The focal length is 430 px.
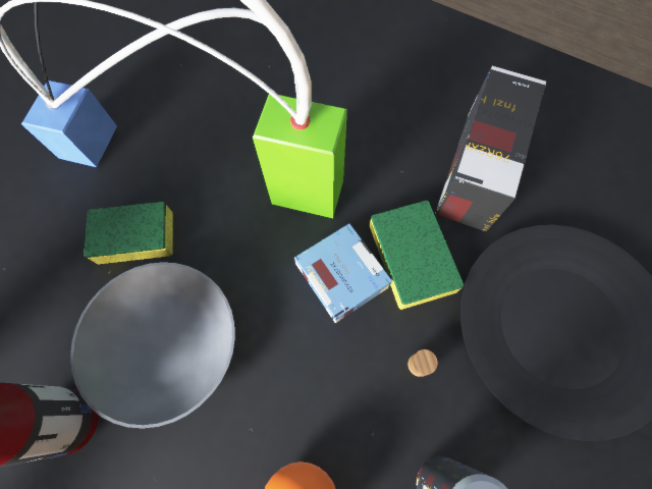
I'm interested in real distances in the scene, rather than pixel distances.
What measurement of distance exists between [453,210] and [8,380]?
1.792 ft

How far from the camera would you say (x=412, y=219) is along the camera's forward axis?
519mm

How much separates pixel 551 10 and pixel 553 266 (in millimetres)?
1623

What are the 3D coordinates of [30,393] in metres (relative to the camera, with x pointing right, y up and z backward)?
(-0.258, -0.130, -0.379)

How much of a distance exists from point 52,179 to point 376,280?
0.445 metres

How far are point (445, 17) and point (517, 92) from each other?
240 mm

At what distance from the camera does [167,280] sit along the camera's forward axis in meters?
0.505

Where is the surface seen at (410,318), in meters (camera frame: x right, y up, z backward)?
(0.098, -0.086, -0.505)

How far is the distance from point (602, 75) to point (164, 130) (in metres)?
0.627

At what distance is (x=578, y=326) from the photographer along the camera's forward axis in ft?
1.628

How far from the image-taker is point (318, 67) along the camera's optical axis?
63.5 cm

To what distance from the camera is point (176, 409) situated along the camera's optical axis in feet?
1.480

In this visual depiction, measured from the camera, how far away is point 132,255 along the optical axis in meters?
0.516

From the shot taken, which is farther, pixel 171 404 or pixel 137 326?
pixel 137 326

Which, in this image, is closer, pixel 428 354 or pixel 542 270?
pixel 428 354

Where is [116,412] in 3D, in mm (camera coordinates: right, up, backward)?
(-215, -173, -447)

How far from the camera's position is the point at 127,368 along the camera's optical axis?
485mm

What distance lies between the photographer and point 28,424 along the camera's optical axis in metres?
0.360

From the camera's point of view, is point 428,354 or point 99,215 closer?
point 428,354

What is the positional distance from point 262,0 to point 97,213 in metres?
0.366

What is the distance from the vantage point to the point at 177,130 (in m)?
0.599
